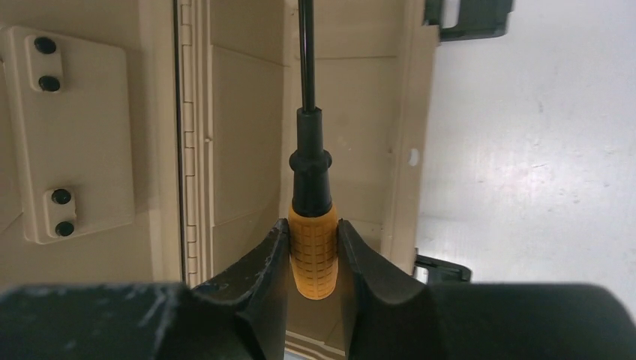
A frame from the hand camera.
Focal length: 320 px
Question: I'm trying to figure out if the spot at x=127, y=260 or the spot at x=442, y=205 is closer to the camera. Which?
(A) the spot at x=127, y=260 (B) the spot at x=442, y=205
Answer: (A)

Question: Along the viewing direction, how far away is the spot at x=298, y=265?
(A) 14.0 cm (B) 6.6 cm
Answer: (A)

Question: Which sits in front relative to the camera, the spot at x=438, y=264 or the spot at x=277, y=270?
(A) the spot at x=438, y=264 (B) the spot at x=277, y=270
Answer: (B)

